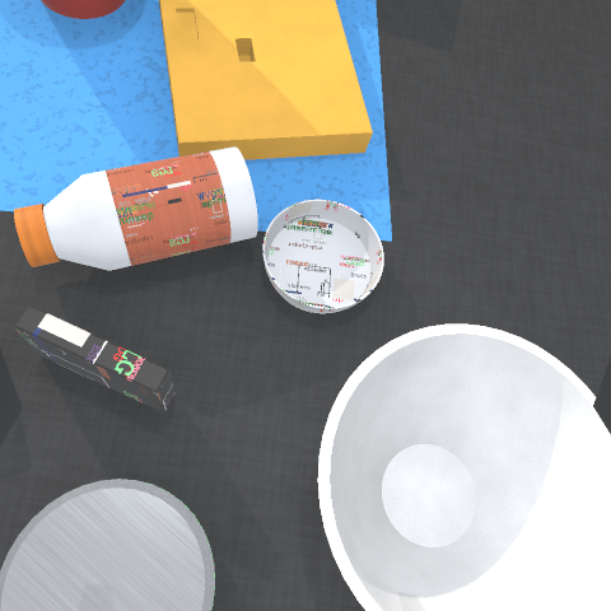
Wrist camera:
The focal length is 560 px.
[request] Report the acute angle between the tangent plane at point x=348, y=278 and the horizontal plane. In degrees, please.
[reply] 0°.
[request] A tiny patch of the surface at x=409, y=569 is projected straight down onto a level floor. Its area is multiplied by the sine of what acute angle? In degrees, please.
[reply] 35°.
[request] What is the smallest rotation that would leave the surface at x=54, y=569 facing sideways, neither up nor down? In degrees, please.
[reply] 90°.
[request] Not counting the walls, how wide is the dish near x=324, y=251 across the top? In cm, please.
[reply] 7 centimetres.
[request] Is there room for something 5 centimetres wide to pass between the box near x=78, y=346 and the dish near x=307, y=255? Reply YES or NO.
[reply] YES.
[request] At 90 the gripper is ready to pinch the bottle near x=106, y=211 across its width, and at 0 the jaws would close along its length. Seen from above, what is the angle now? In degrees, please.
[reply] 19°.
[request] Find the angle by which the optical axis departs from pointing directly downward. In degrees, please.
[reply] 24°.
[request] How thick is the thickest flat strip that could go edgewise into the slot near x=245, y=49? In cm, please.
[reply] 1 centimetre.
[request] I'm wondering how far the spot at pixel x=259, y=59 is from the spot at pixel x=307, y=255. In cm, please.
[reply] 14 centimetres.
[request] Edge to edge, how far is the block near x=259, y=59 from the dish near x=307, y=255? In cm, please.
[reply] 4 centimetres.
